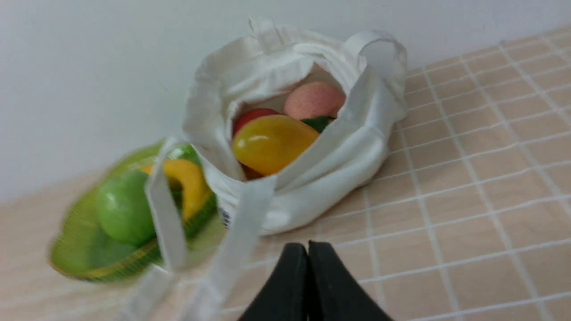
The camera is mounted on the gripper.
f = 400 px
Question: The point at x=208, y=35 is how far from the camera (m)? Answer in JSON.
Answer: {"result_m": 0.567}

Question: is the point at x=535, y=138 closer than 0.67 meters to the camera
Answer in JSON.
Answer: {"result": true}

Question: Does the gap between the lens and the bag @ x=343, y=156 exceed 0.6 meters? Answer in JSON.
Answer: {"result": false}

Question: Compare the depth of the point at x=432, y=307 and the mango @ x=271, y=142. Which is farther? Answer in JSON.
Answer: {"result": "mango @ x=271, y=142"}

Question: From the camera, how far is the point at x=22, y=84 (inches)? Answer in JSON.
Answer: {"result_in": 24.6}

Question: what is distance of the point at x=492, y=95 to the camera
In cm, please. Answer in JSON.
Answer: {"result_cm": 47.9}

